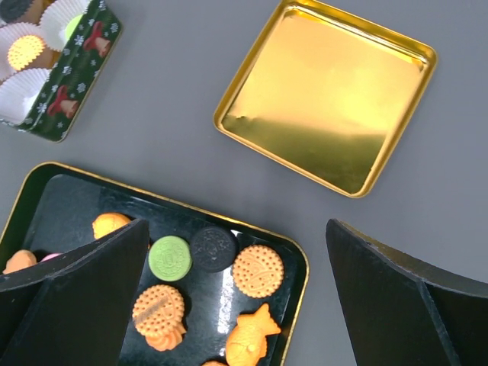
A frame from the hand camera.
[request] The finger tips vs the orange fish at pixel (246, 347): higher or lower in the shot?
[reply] Higher
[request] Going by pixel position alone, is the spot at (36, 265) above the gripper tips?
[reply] No
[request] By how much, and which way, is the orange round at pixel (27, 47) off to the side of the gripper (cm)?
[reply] Left by 24.3 cm
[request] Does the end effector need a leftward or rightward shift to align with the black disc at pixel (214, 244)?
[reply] Left
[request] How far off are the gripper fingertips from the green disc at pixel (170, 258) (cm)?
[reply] Approximately 17.0 cm
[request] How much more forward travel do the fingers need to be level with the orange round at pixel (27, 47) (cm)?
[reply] Approximately 26.0 cm
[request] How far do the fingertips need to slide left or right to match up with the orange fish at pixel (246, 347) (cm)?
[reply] Right by 0.6 cm
